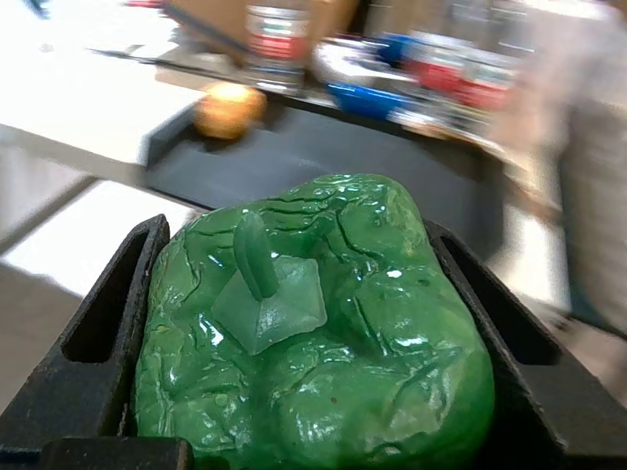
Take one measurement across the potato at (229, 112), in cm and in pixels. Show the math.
Actual span ≈ 7.7 cm
Edges: (224, 140), (236, 83)
Span in the image = √((236 - 224)² + (140 - 83)²) = 58 px
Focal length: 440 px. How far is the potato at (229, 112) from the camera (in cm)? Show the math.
Distance = focal length · actual span / span in the image = 440 · 7.7 / 58 = 58.4 cm
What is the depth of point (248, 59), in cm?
72.9
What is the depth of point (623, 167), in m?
0.63
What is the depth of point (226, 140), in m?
0.59
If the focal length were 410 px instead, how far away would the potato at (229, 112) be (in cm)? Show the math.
Distance = focal length · actual span / span in the image = 410 · 7.7 / 58 = 54.4 cm
